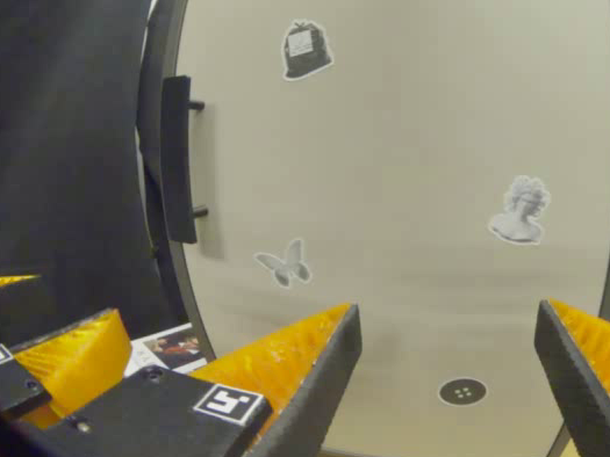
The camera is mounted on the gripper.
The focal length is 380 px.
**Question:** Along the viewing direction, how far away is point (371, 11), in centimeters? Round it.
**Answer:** 22 centimeters.

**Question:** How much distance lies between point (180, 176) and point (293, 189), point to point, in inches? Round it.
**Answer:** 4 inches.

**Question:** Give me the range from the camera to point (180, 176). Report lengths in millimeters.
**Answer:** 295 millimeters.

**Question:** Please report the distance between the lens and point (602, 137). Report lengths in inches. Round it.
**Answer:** 7 inches.

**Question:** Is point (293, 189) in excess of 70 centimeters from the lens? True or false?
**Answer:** False.

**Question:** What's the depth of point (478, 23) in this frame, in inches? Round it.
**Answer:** 7 inches.

